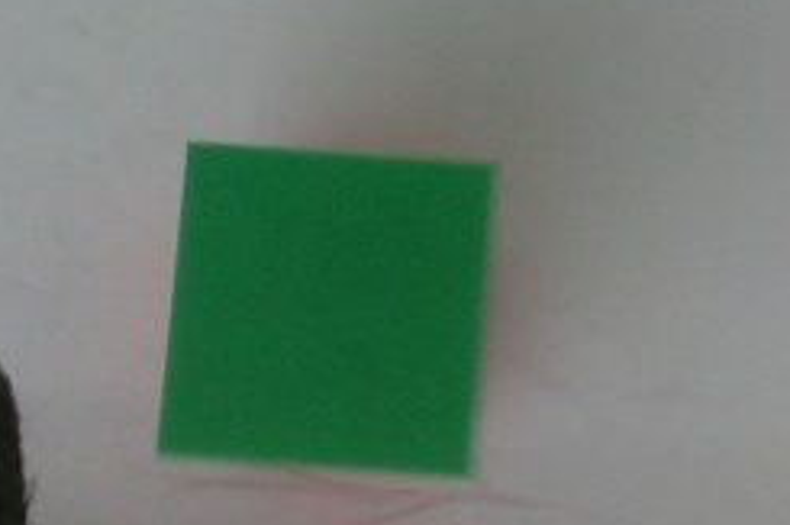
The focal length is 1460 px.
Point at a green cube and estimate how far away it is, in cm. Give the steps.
Pixel: (327, 304)
Edge pixels: (170, 299), (486, 323)
Size in the image = sqrt((486 - 170)^2 + (323 - 299)^2) = 317 px
Actual size: about 5.2 cm
Depth = focal length * actual size / size in the image = 1460 * 5.2 / 317 = 23.9 cm
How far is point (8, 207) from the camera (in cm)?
33.5
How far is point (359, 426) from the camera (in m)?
0.233
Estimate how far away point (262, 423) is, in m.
0.232
